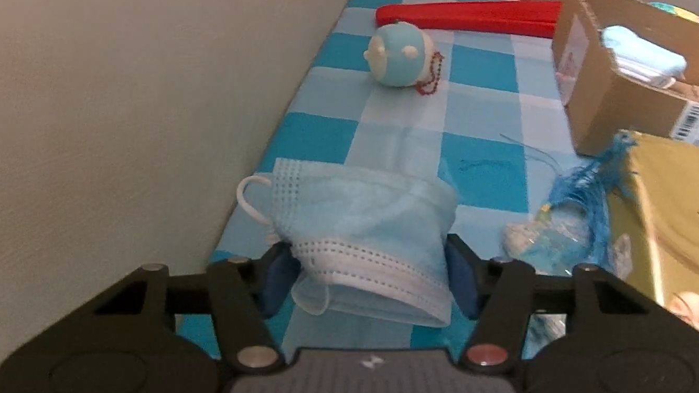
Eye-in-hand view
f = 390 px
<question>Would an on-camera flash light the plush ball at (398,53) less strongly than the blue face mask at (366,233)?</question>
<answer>Yes</answer>
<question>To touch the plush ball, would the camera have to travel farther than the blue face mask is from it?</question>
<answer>Yes</answer>
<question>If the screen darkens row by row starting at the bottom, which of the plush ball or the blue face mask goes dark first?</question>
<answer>The blue face mask</answer>
